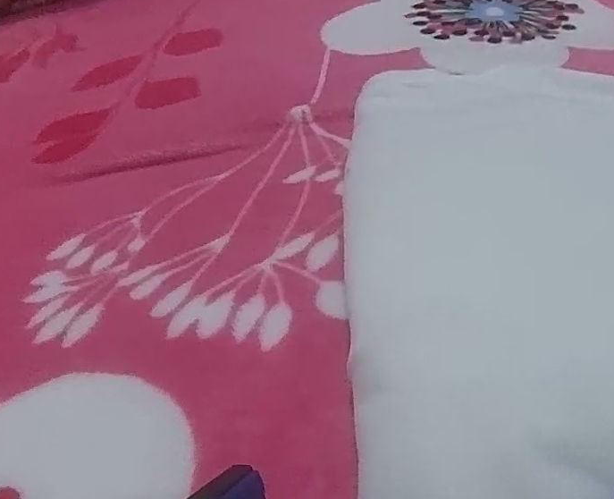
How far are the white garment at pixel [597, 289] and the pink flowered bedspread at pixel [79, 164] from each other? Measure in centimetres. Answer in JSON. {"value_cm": 28.2}
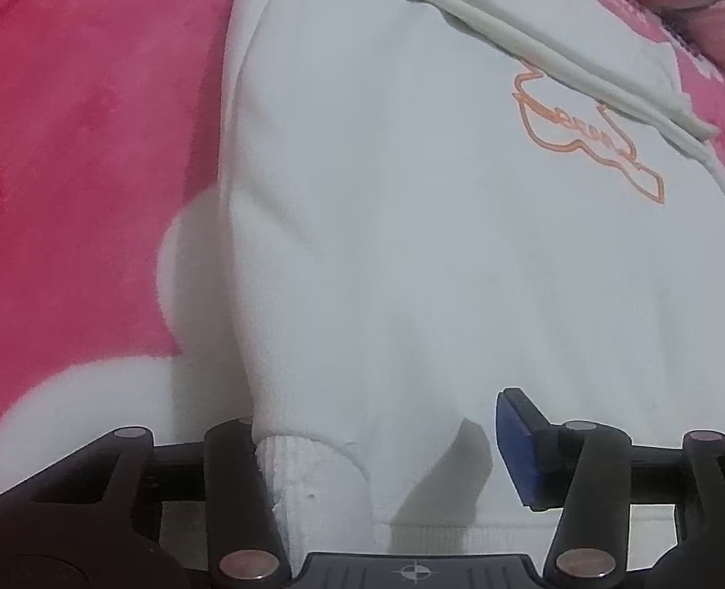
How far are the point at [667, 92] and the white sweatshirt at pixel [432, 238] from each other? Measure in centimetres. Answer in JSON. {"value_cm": 35.7}
